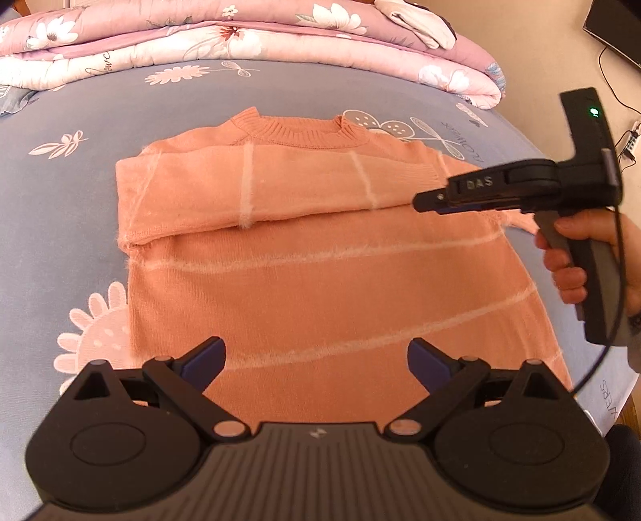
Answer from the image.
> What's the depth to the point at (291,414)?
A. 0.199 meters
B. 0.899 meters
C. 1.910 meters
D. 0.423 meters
A
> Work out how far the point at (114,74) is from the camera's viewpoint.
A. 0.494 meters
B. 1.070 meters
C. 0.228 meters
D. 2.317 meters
A
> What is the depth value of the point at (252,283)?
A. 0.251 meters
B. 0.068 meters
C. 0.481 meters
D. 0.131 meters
A
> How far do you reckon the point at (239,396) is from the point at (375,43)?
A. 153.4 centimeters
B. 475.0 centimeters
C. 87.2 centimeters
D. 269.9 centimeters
C
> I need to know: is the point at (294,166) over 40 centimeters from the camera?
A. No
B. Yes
A
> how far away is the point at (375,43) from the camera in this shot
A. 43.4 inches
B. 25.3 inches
B
